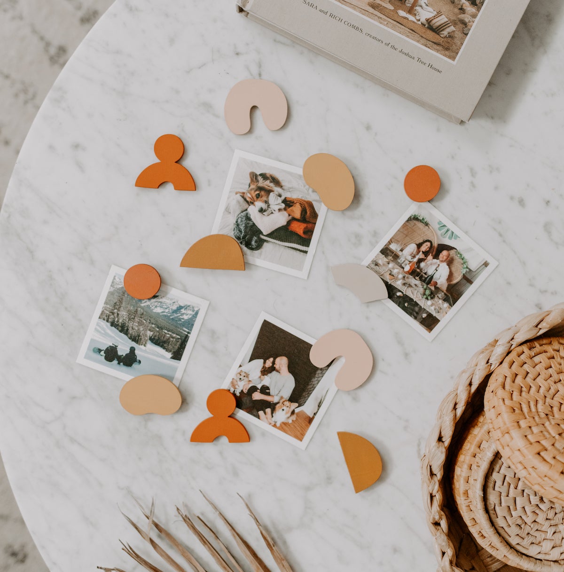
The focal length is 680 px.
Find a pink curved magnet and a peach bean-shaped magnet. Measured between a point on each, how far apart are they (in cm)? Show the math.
Pink curved magnet: at (252, 99), depth ≈ 59.5 cm
Peach bean-shaped magnet: at (150, 395), depth ≈ 60.5 cm
Difference across the image ≈ 27.5 cm
Depth difference = 60.5 - 59.5 = 1.0 cm
Total distance = √(difference across the image² + depth difference²) = √(27.5² + 1.0²) = 27.5 cm
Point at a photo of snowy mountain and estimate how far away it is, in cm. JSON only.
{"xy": [141, 332], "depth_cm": 60.9}
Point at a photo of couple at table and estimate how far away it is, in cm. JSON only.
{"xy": [428, 268], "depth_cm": 59.7}
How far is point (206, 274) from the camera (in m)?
0.607
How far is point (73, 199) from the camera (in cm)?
60.8
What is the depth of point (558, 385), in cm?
50.2
